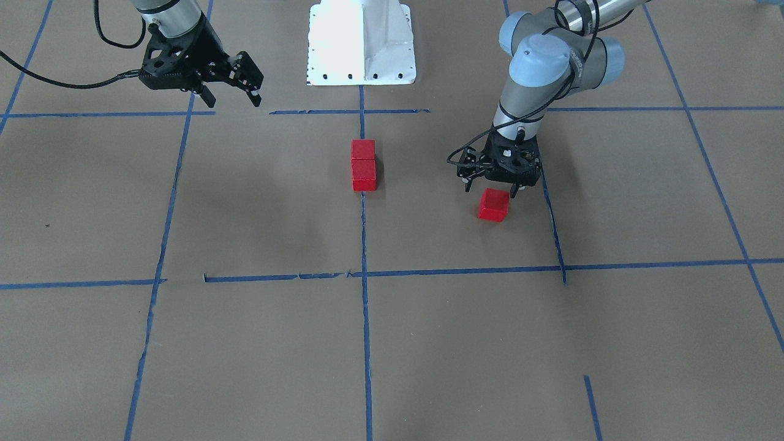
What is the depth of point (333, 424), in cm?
72.6
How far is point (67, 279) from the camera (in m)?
0.81
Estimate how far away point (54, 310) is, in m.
0.78
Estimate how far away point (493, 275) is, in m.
0.85
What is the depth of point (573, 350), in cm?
79.1
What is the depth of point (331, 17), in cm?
98.6
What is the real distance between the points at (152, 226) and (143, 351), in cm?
24.7
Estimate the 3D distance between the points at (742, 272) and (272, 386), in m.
0.96
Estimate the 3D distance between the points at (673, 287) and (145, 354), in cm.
101.7
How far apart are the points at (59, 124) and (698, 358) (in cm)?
141.0
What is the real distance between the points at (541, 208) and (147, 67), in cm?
76.4
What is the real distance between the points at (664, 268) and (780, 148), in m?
0.48
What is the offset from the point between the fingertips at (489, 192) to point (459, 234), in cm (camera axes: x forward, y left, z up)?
2.5, 5.6, -8.5
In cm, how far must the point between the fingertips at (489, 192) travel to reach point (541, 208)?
14.4
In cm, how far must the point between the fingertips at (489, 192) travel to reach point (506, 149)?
15.7
